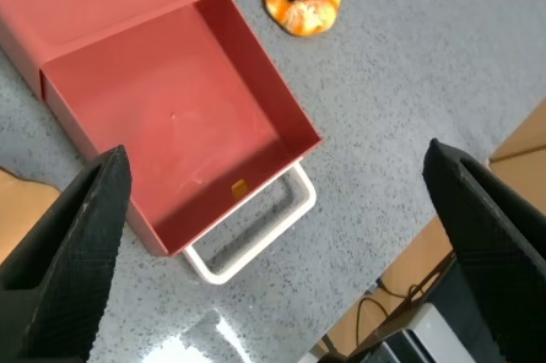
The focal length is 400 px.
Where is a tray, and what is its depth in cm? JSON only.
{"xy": [147, 66], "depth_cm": 39.9}
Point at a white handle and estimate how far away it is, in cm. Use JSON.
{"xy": [219, 277], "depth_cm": 35.1}
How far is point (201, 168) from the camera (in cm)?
40.4
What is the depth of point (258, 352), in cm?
38.5
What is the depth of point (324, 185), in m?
0.465
